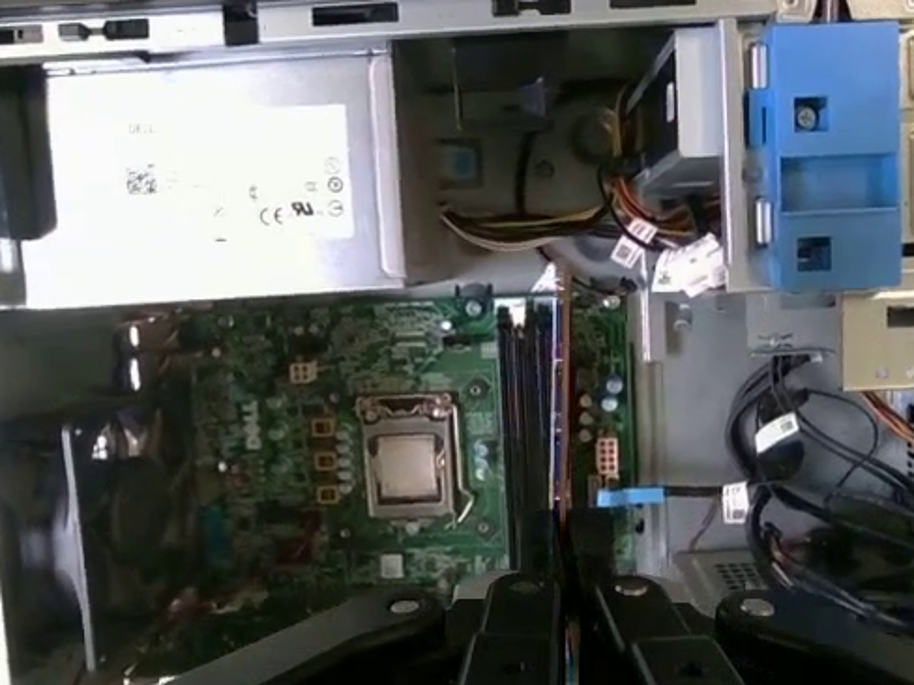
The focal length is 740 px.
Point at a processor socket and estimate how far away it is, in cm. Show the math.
Location: (411, 431)
Endpoints: (406, 396), (415, 517)
Size in the image = sqrt((415 - 406)^2 + (517 - 396)^2) = 121 px
Actual size: about 6.5 cm
Distance = focal length * actual size / size in the image = 740 * 6.5 / 121 = 39.8 cm
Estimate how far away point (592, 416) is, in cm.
38.7
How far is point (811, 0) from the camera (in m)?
0.226
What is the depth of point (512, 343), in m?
0.382
